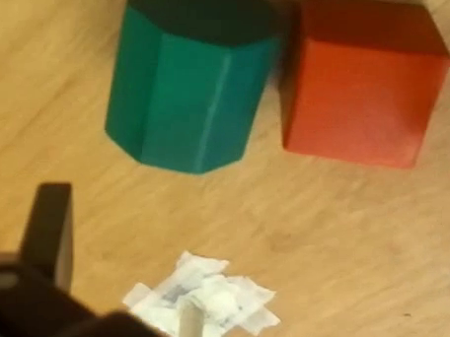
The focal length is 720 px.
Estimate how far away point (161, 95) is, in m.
0.168
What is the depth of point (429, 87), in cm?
16.4
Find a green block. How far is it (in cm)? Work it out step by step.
Pixel: (198, 46)
Opposite edges: (116, 58), (263, 88)
Span in the image = √((263 − 116)² + (88 − 58)²) = 150 px
True span ≈ 3.6 cm
Depth = focal length × true span / span in the image = 720 × 3.6 / 150 = 17.3 cm
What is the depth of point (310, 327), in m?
0.255
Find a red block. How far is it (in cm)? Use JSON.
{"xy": [374, 56], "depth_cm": 16.3}
